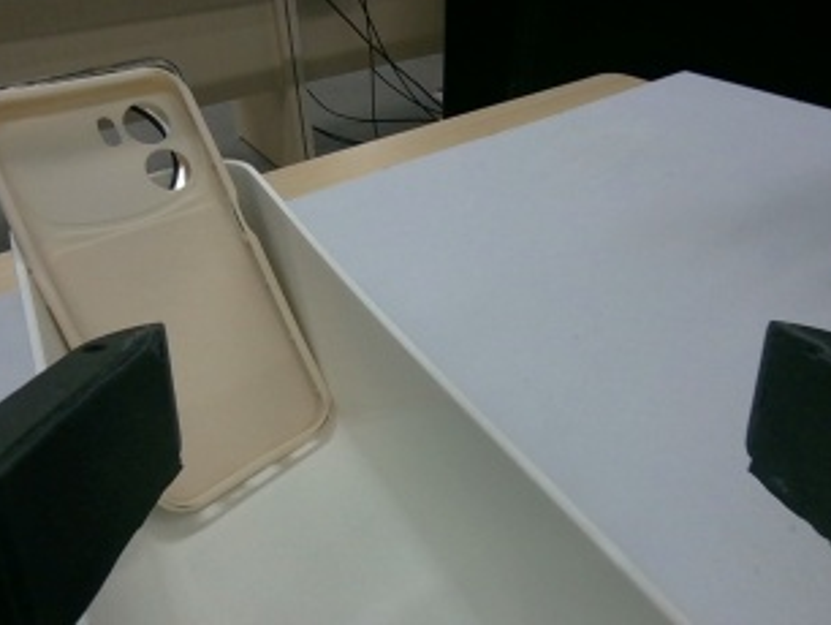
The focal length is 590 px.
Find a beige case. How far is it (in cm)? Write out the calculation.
Pixel: (93, 142)
Edges: (63, 79), (247, 479)
Span in pixels = √((247 − 63)² + (479 − 79)²) = 440 px
Real span ≈ 17.2 cm
Depth = focal length × real span ÷ span in pixels = 590 × 17.2 ÷ 440 = 23.1 cm
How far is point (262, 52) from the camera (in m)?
1.584
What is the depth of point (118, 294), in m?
0.227
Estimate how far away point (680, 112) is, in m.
0.552
